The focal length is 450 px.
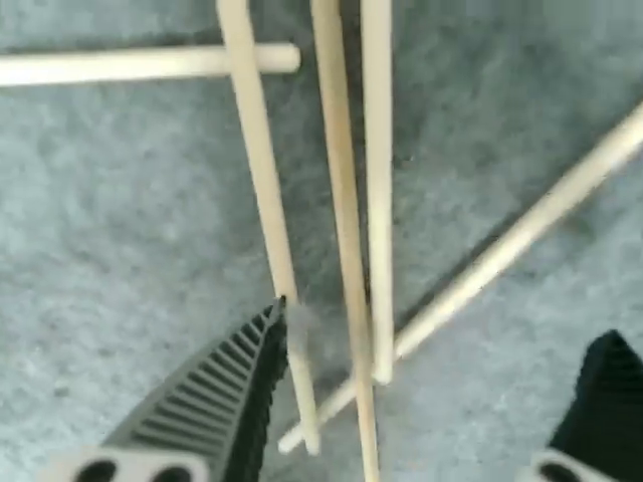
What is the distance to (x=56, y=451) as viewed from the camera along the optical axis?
7.06 inches

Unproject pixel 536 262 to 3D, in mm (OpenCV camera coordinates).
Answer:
(58, 6, 123)

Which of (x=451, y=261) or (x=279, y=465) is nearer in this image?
(x=451, y=261)

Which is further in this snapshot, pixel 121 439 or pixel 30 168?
pixel 30 168

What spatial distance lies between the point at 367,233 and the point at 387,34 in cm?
4.9

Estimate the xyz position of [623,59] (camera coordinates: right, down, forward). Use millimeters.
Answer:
(64, -38, 95)

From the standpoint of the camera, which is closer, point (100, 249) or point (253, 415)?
point (253, 415)

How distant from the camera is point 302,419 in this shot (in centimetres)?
16.3

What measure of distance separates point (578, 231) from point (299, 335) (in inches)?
3.26

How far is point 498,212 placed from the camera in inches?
4.53

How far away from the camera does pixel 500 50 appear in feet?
0.311

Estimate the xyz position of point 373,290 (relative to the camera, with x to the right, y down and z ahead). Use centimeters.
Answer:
(1.5, 1.4, 12.8)

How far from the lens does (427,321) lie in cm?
13.6

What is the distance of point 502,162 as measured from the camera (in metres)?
0.108

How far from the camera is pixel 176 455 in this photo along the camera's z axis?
0.240 feet

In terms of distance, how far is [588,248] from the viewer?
120mm

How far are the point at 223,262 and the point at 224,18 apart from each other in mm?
62

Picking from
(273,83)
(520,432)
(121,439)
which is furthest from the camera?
(520,432)

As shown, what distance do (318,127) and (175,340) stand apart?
0.083m

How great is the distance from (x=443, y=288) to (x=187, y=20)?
0.304 ft

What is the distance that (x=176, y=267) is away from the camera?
127mm

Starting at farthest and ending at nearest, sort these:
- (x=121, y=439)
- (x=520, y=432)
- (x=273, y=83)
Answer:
(x=520, y=432) > (x=273, y=83) > (x=121, y=439)

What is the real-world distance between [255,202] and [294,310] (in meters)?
0.037
